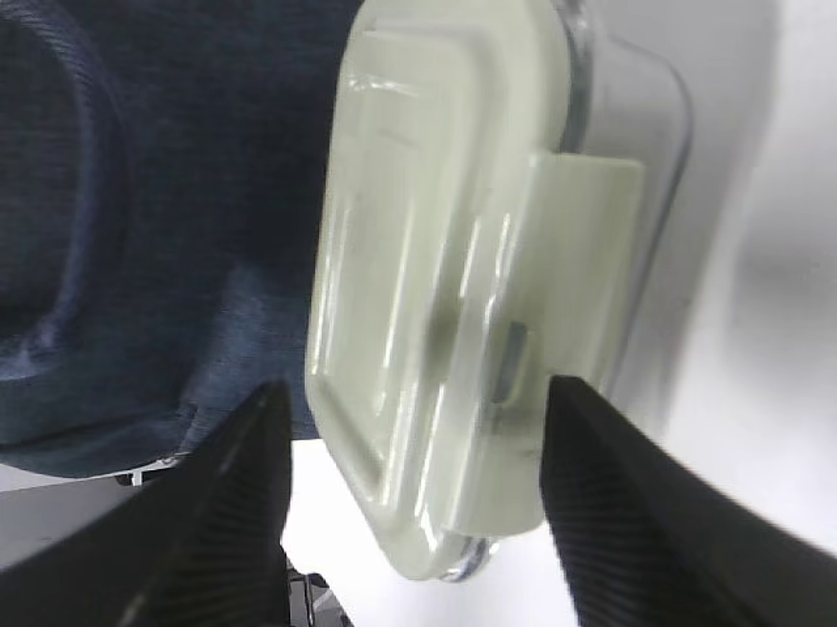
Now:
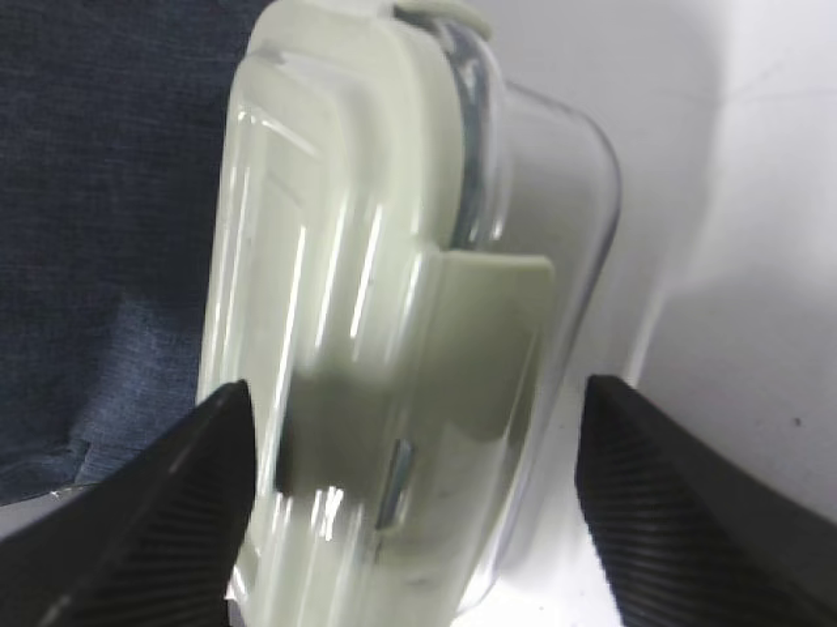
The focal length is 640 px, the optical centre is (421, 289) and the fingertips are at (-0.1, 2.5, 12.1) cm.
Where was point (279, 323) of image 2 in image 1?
[393, 253]
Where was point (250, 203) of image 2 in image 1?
[361, 159]
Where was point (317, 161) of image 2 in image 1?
[436, 104]
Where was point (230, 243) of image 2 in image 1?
[341, 199]
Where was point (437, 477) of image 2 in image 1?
[547, 352]
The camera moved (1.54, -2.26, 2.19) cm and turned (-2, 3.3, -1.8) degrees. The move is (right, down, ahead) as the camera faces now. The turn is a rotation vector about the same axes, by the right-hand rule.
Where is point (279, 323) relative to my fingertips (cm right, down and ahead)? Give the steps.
Same point in image 1: (393, 253)
Lens distortion: small
Without the rotation = (393, 253) rotated by (2, -3.3, 1.8) degrees = (357, 229)
Parallax in y = 229 − 323 = -94 px
Pixels from centre = 229 − 289 = -60 px
Depth = (focal length × move down − pixels from centre × move ahead) / parallax = (640 × (-2.26) − (-60) × 2.19) / (-94) = (-1446.4 − (-131.4)) / (-94) = -1315 / (-94) = 14.0 cm
Right of the camera = (x − centre x) × depth / focal length = (279 − 421) × 14.0 / 640 = -3.1 cm
Down from the camera = (y − centre y) × depth / focal length = (323 − 289) × 14.0 / 640 = 0.7 cm
Offset = (right, down, depth) − fingertips = (-3.1, 0.7, 14.0) − (-0.1, 2.5, 12.1) = (-3.0, -1.8, 1.9) cm
If I closed now, would that point be between the fingertips? no
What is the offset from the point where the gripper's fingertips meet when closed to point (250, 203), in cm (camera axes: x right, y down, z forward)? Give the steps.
Same point in image 1: (361, 159)
Lens distortion: small
Without the rotation = (361, 159) rotated by (2, -3.3, 1.8) degrees = (327, 132)
Parallax in x = 327 − 250 = 77 px
Pixels from centre = 327 − 421 = -94 px
Depth = (focal length × move right − pixels from centre × move ahead) / parallax = (640 × 1.54 − (-94) × 2.19) / 77 = (985.6 − (-205.86)) / 77 = 1191.46 / 77 = 15.5 cm
Right of the camera = (x − centre x) × depth / focal length = (250 − 421) × 15.5 / 640 = -4.1 cm
Down from the camera = (y − centre y) × depth / focal length = (203 − 289) × 15.5 / 640 = -2.1 cm
Offset = (right, down, depth) − fingertips = (-4.1, -2.1, 15.5) − (-0.1, 2.5, 12.1) = (-4.0, -4.6, 3.4) cm
If I closed now, would that point be between the fingertips? no
